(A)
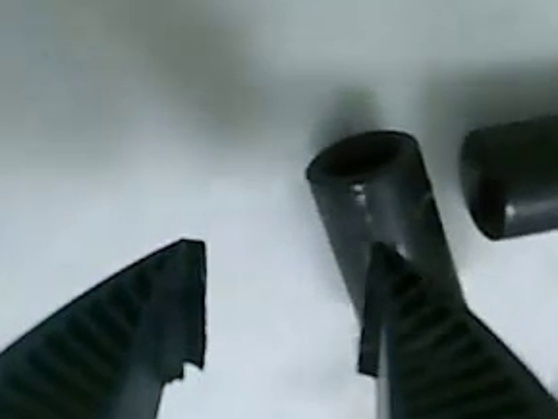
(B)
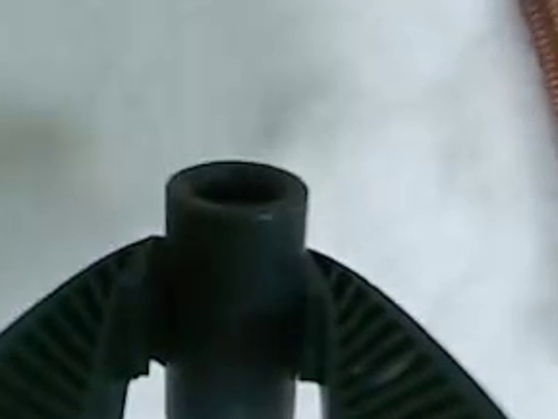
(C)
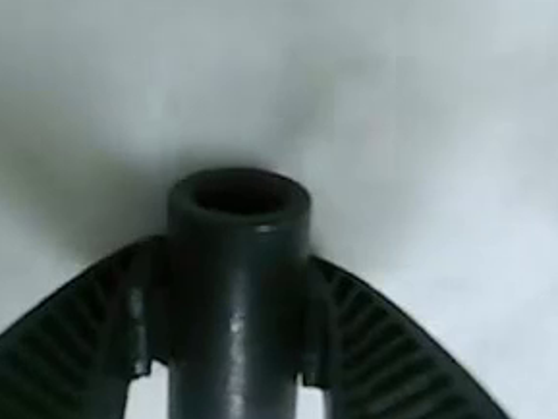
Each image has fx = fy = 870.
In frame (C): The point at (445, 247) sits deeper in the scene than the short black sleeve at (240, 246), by 2.1cm.
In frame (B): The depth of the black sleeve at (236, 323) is 12.1cm.
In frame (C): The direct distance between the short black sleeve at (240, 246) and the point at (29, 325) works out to 2.8cm.
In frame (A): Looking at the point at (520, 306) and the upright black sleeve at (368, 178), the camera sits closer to the upright black sleeve at (368, 178).
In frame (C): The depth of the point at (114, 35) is 11.7cm.
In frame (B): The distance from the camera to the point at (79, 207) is 14.7cm.
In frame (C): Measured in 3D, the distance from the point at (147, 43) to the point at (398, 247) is 4.9cm.
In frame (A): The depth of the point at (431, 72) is 14.1cm.
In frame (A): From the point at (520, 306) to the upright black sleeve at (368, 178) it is 4.6cm.
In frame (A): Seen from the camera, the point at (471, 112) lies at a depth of 14.5cm.
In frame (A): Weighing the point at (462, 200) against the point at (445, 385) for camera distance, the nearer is the point at (445, 385).
